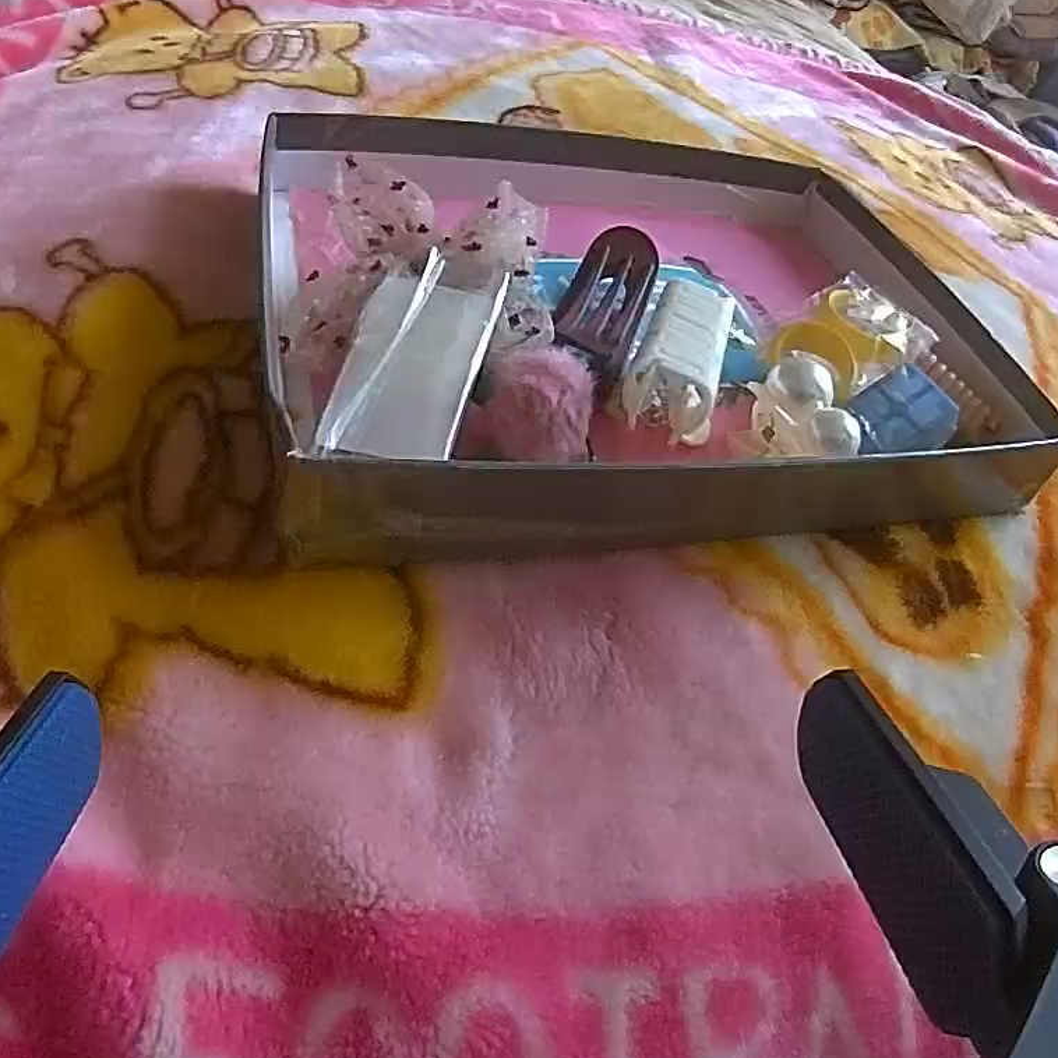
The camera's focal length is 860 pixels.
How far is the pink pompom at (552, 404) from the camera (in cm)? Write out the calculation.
Physical size ~ 3.1 cm
Edge pixels: (486, 398), (591, 409)
Size in pixels = sqrt((591 - 486)**2 + (409 - 398)**2) = 106 px
Distance from the camera = focal length * physical size / size in pixels = 860 * 3.1 / 106 = 25.2 cm
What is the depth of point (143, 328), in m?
0.29
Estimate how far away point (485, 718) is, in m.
0.21
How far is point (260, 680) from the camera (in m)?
0.21
